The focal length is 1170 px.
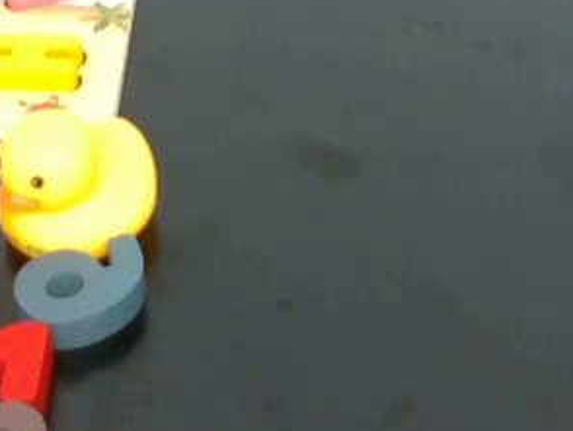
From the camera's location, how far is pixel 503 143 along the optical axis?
38.8 cm

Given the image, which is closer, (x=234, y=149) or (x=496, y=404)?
(x=496, y=404)

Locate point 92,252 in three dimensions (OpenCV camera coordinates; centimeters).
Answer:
(-5.6, 1.1, 33.8)

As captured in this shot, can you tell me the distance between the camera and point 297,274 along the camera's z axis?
1.132ft

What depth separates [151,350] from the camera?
32.3 centimetres

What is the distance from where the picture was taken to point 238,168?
0.38m

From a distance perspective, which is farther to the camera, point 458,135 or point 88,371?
point 458,135

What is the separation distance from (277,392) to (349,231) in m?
0.07

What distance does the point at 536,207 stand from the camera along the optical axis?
367mm

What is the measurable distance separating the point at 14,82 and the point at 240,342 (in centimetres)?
13.2

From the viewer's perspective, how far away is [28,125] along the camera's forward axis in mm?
330

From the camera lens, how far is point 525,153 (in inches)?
15.13

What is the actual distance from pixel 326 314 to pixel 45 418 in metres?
0.08

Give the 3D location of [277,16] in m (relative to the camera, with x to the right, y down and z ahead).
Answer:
(-0.003, -0.073, 0.433)

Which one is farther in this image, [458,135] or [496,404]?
[458,135]

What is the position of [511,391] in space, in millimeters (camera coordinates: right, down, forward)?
(60, 47, 319)

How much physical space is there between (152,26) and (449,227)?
139mm

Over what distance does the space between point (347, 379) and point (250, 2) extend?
17.4 centimetres

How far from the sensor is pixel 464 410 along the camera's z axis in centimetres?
31.3

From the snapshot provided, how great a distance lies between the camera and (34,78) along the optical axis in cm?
39.4
